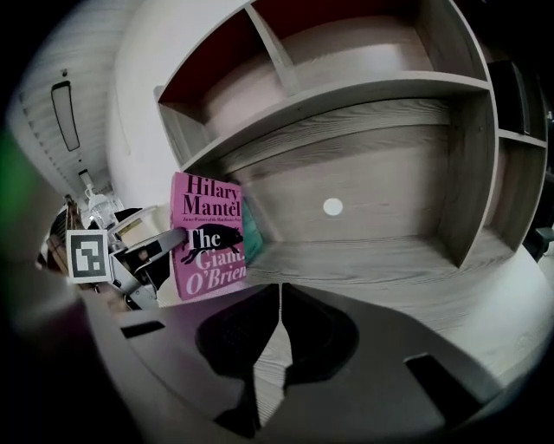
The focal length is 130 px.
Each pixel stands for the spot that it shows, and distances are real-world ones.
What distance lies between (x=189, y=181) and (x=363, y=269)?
0.415m

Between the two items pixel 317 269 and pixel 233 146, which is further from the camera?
pixel 317 269

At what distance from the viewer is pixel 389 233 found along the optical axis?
29.5 centimetres

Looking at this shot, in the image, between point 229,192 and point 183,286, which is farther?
point 229,192

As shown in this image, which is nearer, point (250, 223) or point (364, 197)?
point (364, 197)

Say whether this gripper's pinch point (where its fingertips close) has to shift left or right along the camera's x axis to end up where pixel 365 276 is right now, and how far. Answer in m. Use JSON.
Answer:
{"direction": "right", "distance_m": 0.194}

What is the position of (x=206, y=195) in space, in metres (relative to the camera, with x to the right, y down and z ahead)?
(-0.154, -0.053, 0.251)

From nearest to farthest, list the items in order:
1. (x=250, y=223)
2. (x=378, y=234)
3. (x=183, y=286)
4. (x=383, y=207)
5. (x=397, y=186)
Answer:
(x=183, y=286) < (x=397, y=186) < (x=383, y=207) < (x=378, y=234) < (x=250, y=223)

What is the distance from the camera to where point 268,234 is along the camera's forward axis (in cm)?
46.6

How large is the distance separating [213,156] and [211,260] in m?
0.247

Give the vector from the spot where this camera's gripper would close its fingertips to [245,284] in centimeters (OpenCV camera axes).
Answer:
(-8.8, 12.3, 22.9)

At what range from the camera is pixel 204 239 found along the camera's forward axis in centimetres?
24.1

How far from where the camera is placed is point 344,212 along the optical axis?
12.61 inches

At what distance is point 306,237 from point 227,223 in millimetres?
242

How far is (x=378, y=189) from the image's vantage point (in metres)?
0.256

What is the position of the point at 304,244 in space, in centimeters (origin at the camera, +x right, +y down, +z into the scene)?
(7.8, 7.4, 41.1)

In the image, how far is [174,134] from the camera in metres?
0.249

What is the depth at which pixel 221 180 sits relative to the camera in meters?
0.386

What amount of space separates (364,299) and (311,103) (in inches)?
13.43

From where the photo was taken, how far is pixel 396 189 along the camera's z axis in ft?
0.782

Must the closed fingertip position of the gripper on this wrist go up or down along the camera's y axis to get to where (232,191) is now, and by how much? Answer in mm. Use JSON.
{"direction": "up", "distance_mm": 126}

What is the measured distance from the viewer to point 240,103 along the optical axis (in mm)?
261

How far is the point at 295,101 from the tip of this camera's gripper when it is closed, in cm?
20.6

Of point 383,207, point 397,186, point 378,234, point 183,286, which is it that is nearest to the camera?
point 183,286

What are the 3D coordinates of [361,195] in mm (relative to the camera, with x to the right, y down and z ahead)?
(194, -61, 281)

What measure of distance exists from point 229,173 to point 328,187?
0.295 meters

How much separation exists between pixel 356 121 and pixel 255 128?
7.53 inches
